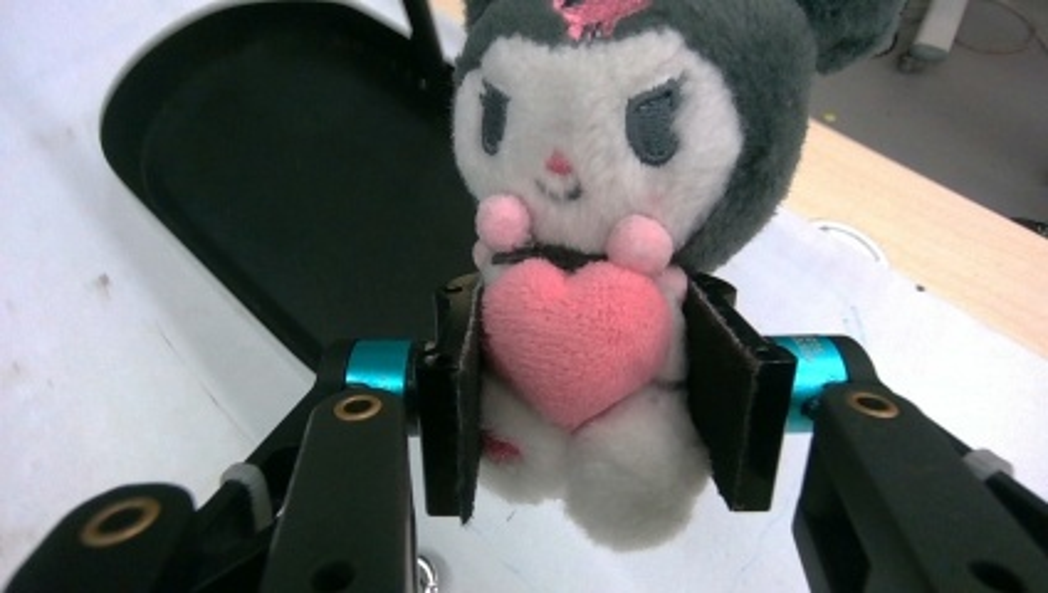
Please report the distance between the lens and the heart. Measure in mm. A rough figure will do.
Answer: 85 mm.
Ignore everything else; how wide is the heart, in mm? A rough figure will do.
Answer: 29 mm.
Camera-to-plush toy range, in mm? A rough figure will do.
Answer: 84 mm.
